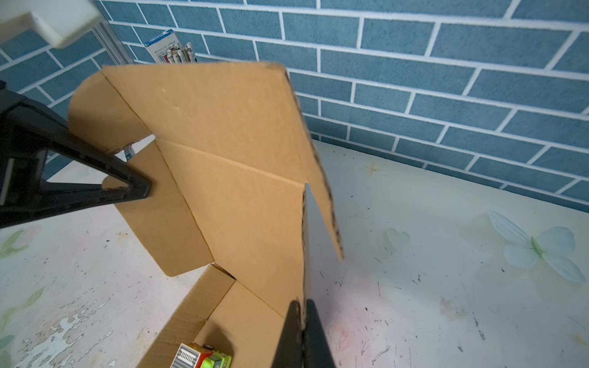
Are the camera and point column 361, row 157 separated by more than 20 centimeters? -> yes
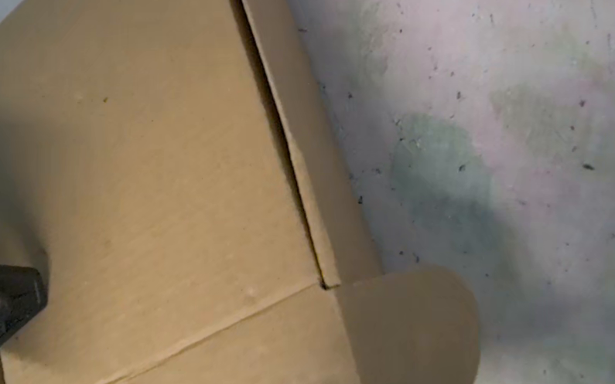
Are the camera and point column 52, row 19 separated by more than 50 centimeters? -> no
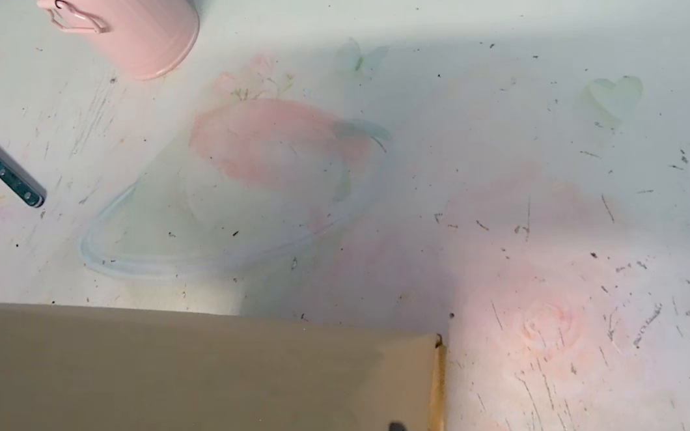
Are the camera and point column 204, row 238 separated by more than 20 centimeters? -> yes
